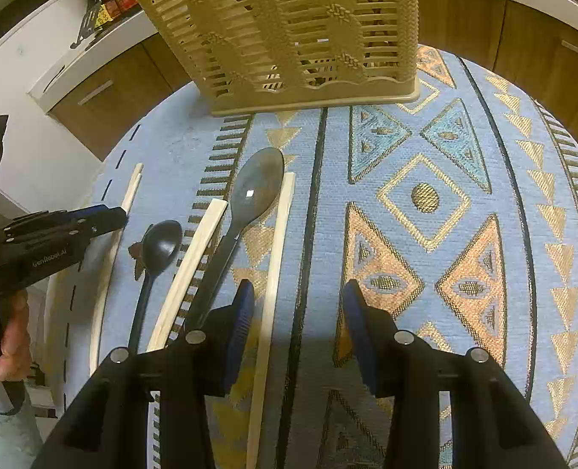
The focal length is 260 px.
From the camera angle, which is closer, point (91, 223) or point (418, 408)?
point (418, 408)

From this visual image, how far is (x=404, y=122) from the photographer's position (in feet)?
0.517

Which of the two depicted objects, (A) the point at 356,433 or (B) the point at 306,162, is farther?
(B) the point at 306,162

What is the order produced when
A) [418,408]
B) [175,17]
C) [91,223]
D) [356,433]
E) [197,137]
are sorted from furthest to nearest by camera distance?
[197,137]
[91,223]
[175,17]
[356,433]
[418,408]

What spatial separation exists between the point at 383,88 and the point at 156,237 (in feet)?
0.647

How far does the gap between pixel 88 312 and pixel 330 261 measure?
0.216 m

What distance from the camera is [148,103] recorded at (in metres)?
0.443

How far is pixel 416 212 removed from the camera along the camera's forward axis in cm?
13.3

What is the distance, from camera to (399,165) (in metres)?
0.146

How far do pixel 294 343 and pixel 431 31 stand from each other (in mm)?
432

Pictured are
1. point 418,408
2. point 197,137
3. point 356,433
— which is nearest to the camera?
point 418,408

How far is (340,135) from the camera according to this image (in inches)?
6.61

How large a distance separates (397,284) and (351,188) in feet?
0.203

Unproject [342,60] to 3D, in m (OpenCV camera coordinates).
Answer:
(0.034, -0.115, 0.143)

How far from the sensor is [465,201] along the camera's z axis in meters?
0.125

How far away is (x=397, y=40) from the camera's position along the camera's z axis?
0.120 m

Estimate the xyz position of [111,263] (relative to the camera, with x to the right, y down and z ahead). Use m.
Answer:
(-0.154, 0.026, 0.189)

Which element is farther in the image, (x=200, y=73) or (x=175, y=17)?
(x=200, y=73)

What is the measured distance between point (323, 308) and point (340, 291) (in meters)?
0.012

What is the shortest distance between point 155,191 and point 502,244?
0.255m

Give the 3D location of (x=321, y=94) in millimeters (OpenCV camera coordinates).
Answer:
(24, -105, 175)

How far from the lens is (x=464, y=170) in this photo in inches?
5.19

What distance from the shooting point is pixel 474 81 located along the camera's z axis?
154mm
